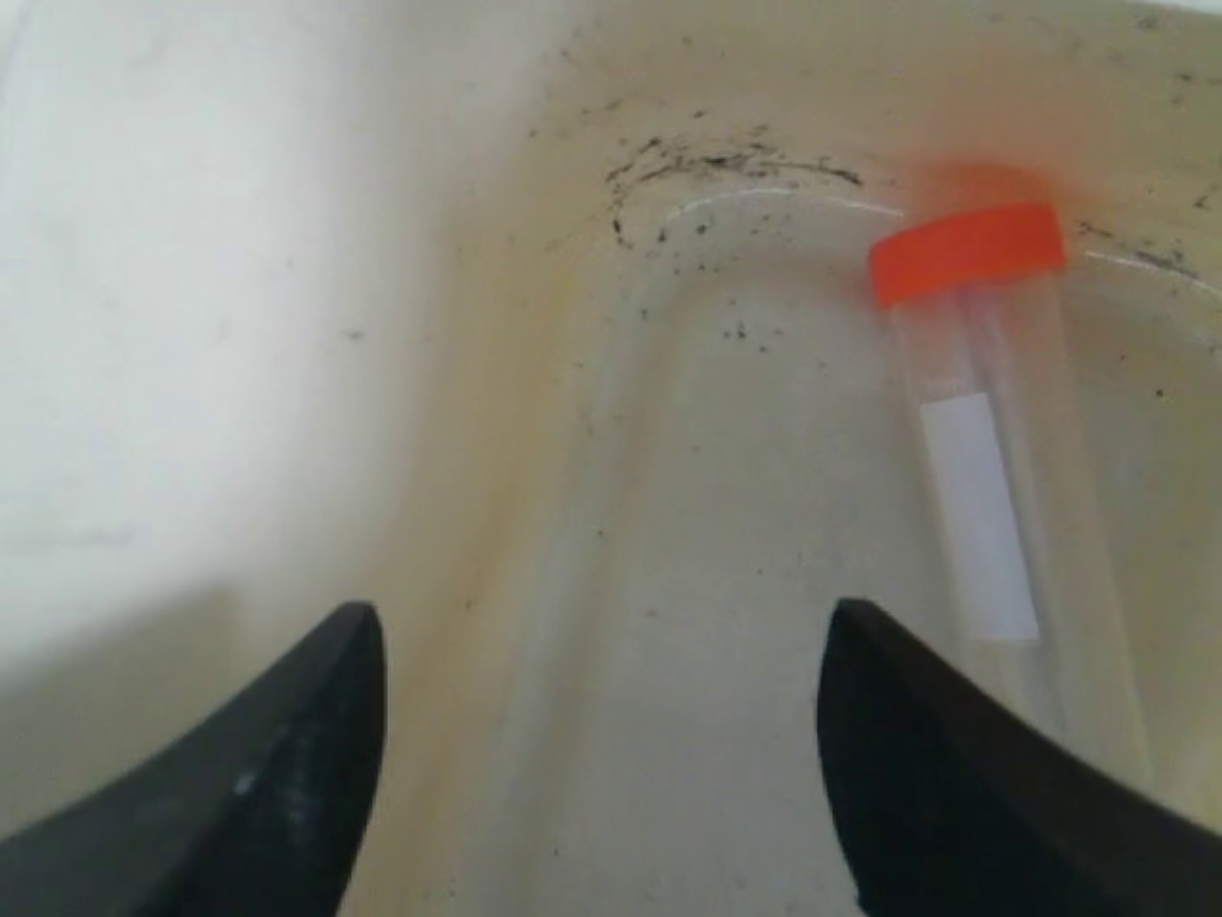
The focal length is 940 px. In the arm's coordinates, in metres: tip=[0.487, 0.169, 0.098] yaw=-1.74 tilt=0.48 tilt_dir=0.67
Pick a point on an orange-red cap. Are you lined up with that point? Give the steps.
Orange-red cap: at (1012, 239)
Going straight down, the gripper lands at: (754, 548)
Error right in the image ≈ 0.050 m
Error up in the image ≈ 0.064 m
Image right, in the arm's axes = (cos(yaw), sin(yaw)) = (cos(-1.74), sin(-1.74)) = (-0.168, -0.986)
Image up, in the arm's axes = (-sin(yaw), cos(yaw)) = (0.986, -0.168)
Move = error right × image right + error up × image up = 0.050 × (-0.168, -0.986) + 0.064 × (0.986, -0.168) = (0.055, -0.060) m
New position = tip + move = (0.487, 0.169) + (0.055, -0.060) = (0.542, 0.109) m
Distance to move = √(0.055² + (-0.060)²) = 0.081 m
Lined up (within 0.02 m)? 0.081 ≥ 0.02, so no
